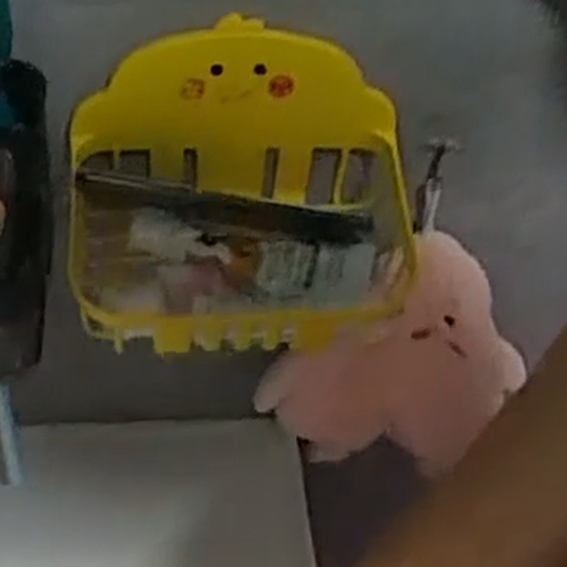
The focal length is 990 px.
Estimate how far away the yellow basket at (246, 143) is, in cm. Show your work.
Opposite edges: (69, 194), (408, 194)
Real size ≈ 19.1 cm
Apparent size = 408 − 69 = 339 px
Depth = focal length × real size ÷ apparent size = 990 × 19.1 ÷ 339 = 55.8 cm
